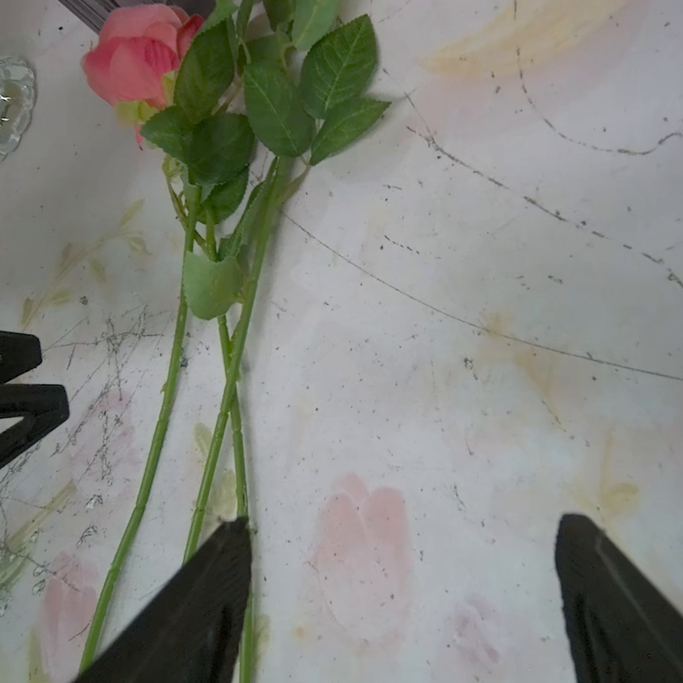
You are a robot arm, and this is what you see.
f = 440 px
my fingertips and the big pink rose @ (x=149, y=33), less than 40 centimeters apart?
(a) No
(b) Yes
b

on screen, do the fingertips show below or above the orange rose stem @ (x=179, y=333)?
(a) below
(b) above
a

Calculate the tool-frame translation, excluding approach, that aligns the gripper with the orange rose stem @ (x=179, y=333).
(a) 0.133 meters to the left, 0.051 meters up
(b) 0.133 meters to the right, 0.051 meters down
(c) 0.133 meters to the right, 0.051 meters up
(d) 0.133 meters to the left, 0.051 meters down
d

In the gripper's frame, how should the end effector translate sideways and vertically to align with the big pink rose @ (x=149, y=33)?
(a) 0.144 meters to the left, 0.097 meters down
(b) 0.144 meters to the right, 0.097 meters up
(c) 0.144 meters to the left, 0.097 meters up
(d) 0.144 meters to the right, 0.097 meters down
c

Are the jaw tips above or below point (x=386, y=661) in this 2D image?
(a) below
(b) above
b

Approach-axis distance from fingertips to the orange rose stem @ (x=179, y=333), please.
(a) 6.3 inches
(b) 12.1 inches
a

